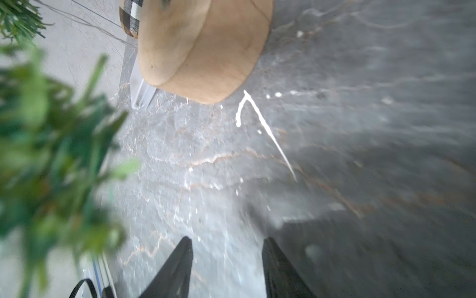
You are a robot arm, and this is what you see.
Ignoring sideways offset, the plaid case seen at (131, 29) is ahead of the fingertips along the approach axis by 224 mm.
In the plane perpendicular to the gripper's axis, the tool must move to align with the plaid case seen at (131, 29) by 144 mm to the left and 125 mm up.
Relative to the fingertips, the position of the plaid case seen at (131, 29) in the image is higher.
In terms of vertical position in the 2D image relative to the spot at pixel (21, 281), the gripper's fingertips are further up.
